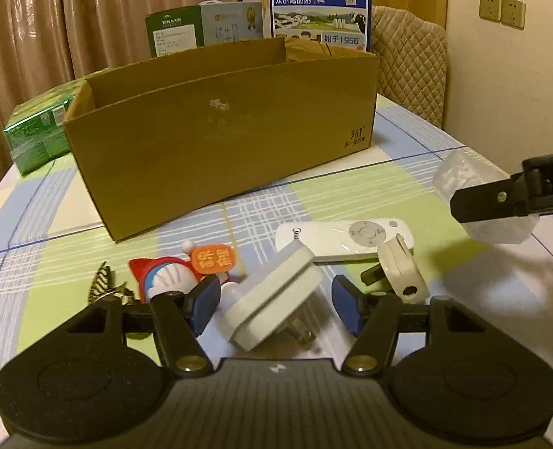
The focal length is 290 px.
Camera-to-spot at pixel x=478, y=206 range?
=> 125 mm.
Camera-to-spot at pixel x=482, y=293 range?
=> 192 mm.
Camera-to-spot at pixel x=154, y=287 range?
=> 167 mm.
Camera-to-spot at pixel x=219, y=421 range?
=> 45 mm.
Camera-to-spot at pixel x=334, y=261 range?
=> 228 mm.
